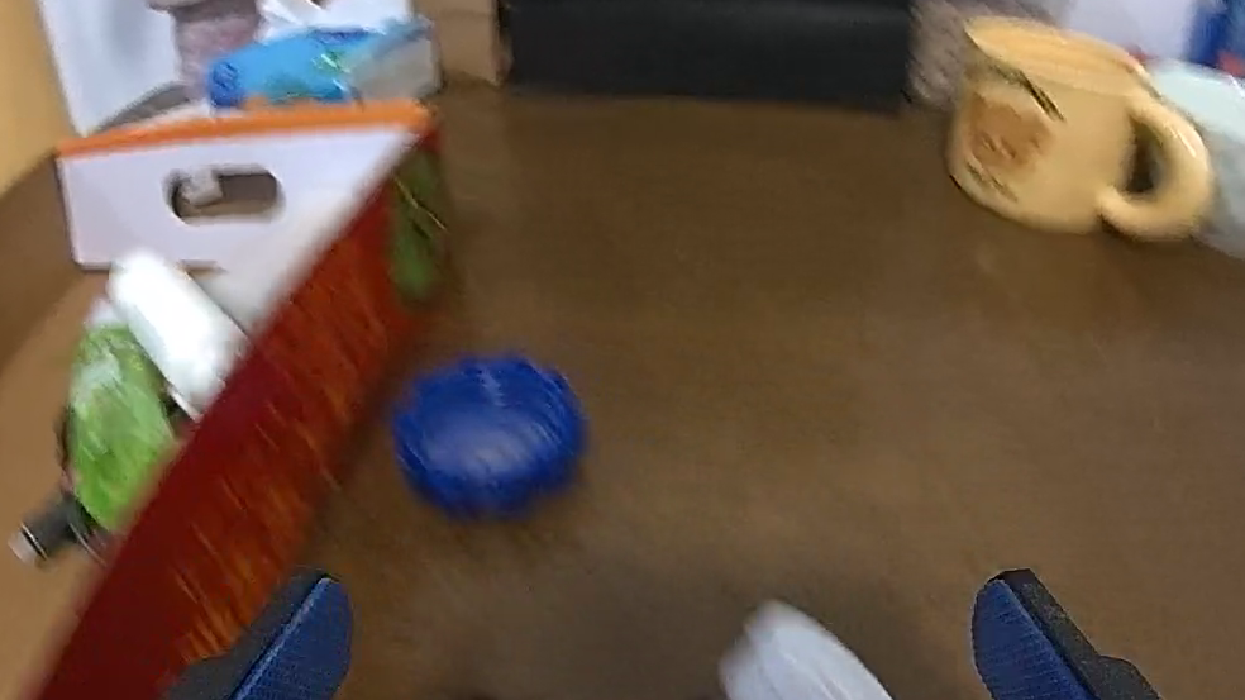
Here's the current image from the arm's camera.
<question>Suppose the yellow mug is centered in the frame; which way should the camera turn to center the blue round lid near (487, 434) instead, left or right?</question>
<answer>left</answer>
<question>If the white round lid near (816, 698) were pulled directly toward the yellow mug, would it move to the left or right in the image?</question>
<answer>right</answer>
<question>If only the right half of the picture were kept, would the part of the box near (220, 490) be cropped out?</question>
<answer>yes</answer>
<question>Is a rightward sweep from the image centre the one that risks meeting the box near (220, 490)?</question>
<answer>no</answer>
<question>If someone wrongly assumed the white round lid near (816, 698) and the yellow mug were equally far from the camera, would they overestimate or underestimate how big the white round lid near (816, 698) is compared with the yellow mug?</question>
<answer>overestimate</answer>
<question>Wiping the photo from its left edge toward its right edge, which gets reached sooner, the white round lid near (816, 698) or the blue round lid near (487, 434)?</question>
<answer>the blue round lid</answer>
